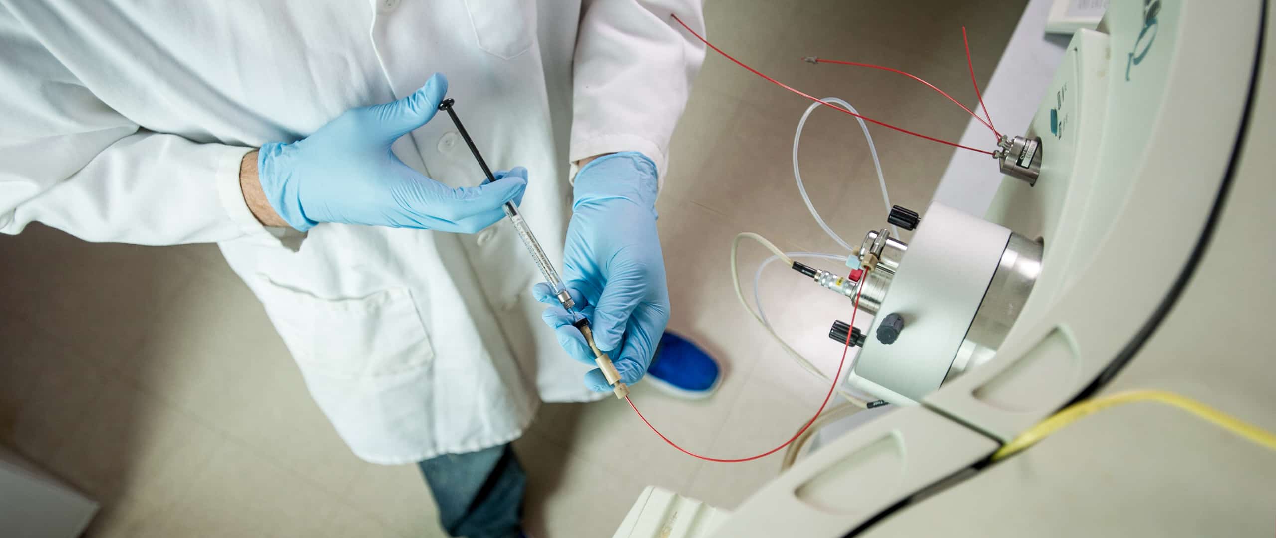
### Would you say the laboratory instrument near (x=544, y=262) or the blue shoe is farther from the camera?
blue shoe

### What's the z-distance of the blue nitrile glove near (x=377, y=175) from the camera (centimetres)? Number only.
56.2

### At what distance from the camera does point (x=1238, y=268) appear (centimetres)? Number only.
29.6

### does point (x=983, y=391) sit closer to the lens than point (x=39, y=133) does
yes

### Is point (x=824, y=125) less than 70cm from the camera?
no

